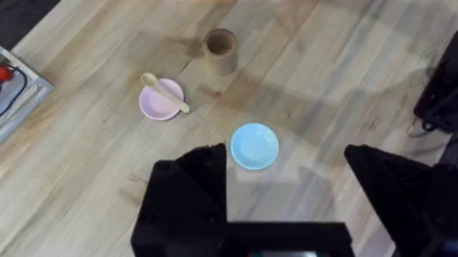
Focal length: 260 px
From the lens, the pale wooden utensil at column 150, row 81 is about 0.467 m away.
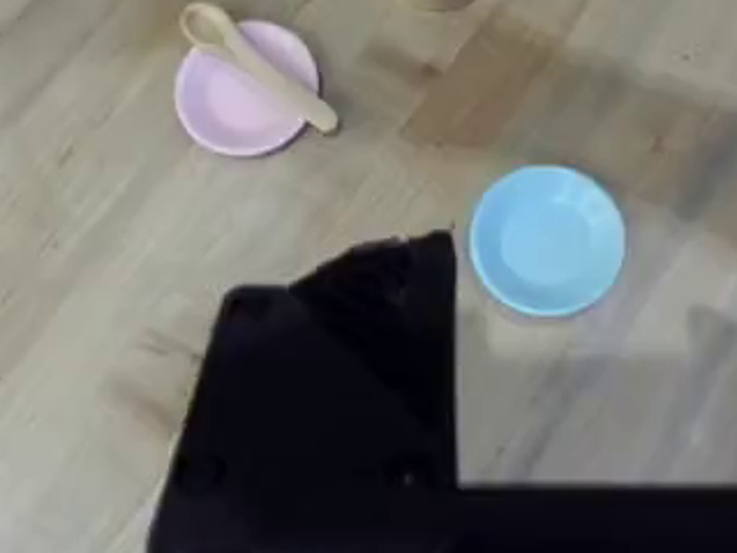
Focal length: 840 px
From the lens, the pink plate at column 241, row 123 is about 0.463 m away.
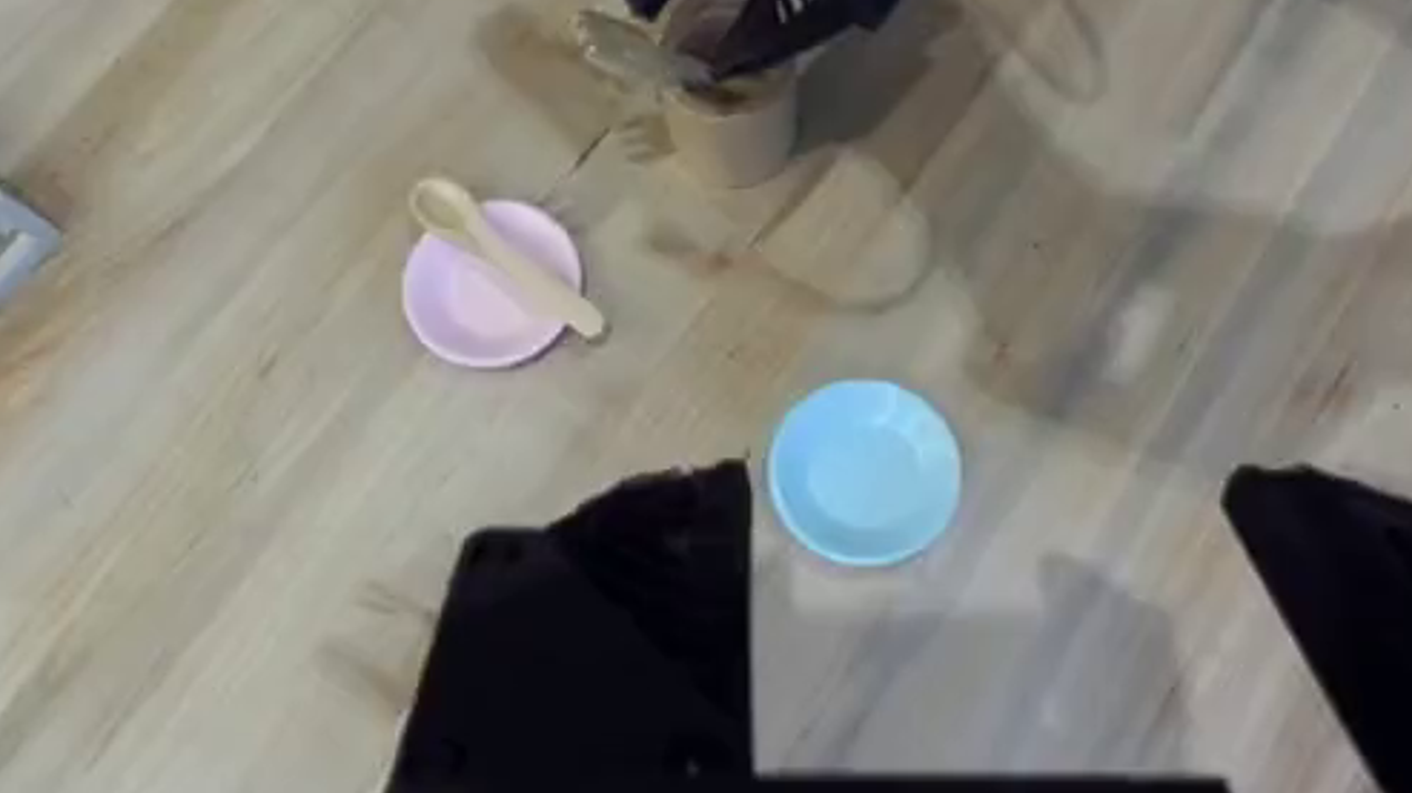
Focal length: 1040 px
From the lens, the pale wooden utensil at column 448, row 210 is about 0.467 m away.
